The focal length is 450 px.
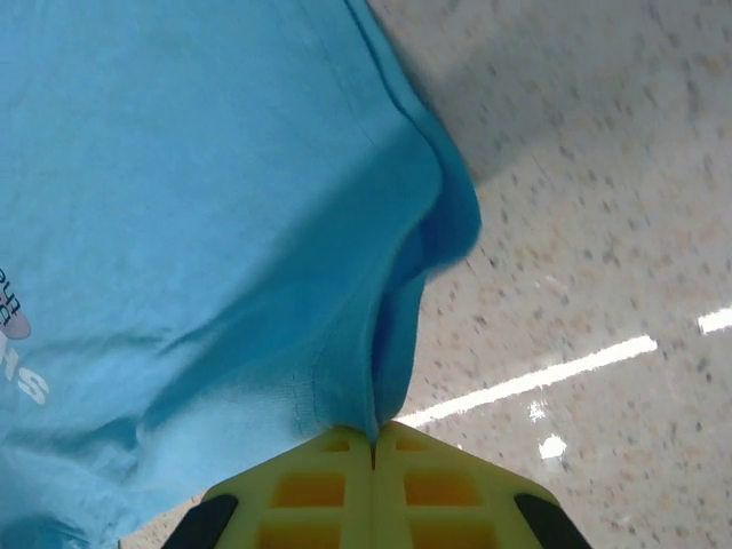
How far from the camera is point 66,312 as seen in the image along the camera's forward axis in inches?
11.12

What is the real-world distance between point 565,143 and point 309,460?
0.398 feet

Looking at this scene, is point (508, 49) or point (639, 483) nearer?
point (508, 49)

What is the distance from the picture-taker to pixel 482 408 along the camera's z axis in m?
0.178

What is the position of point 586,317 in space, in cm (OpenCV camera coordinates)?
(7.4, 1.3, 15.2)

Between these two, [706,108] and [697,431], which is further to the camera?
[697,431]

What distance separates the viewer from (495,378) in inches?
6.78

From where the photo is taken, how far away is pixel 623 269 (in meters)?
0.142

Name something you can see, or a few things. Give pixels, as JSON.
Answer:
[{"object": "hem", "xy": [378, 343]}]

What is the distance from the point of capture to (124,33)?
20.0 centimetres

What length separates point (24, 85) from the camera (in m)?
0.238

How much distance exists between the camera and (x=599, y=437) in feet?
0.529

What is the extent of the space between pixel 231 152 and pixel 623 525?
0.709 ft

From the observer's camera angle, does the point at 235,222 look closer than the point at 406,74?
No

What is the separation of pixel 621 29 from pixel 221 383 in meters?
0.208

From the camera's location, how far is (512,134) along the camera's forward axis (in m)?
0.145

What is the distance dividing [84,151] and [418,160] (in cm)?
18.5

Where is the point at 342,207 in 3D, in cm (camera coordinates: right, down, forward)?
(-1.0, -2.8, 17.7)
